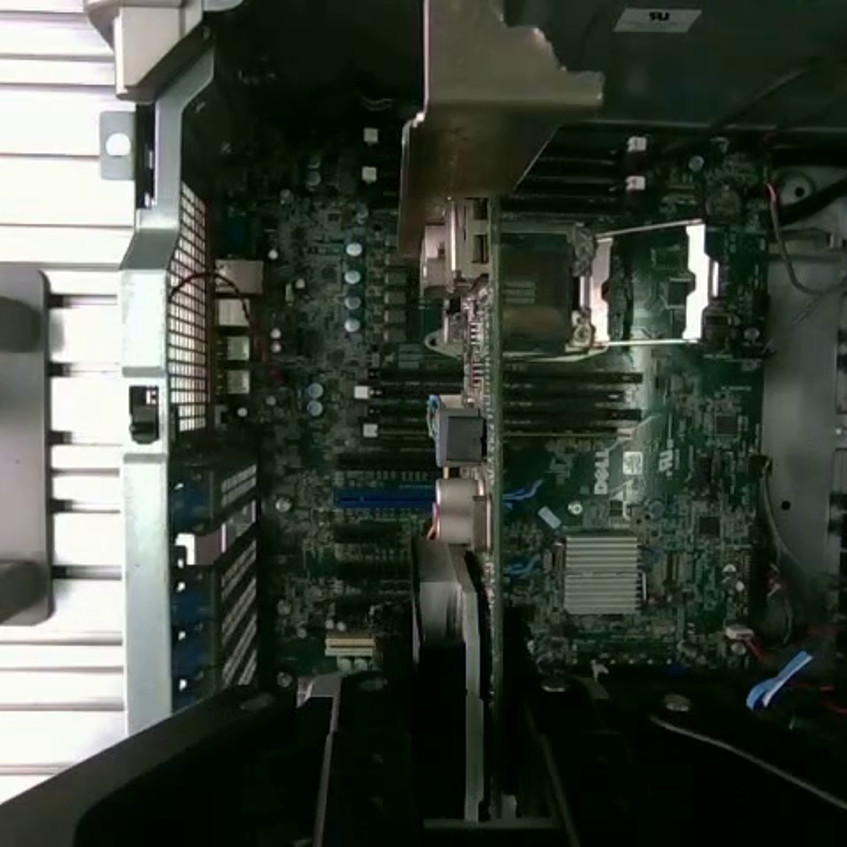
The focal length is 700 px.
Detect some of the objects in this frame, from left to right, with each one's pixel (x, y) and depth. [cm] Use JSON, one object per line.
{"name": "silver heat sink", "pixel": [602, 572], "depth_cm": 39.4}
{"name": "green motherboard", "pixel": [650, 433], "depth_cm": 39.5}
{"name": "blue cable", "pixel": [763, 692], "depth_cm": 31.0}

